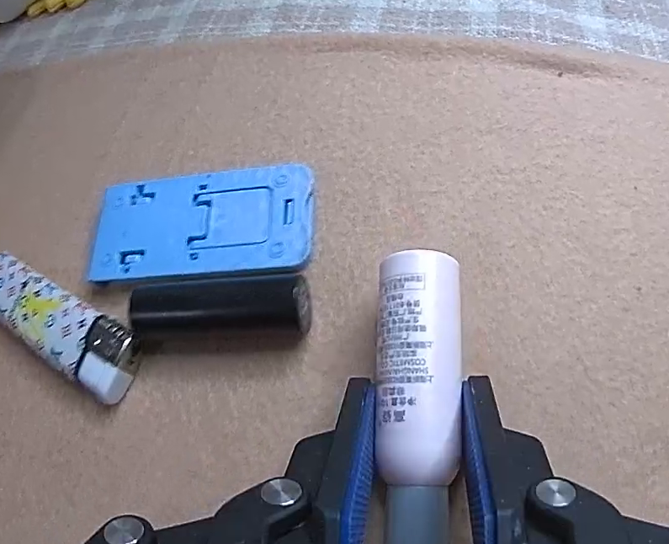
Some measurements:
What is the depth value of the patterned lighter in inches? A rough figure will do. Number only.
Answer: 6
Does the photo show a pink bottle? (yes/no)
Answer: Yes
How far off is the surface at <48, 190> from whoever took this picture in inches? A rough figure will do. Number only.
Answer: 8
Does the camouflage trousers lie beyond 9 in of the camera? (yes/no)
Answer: Can't see any camouflage trousers
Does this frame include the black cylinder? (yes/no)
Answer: Yes
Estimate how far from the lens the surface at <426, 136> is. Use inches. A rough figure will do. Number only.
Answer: 7
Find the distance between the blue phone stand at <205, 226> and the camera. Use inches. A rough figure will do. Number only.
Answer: 6
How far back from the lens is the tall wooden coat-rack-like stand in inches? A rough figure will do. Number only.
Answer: No tall wooden coat-rack-like stand in view
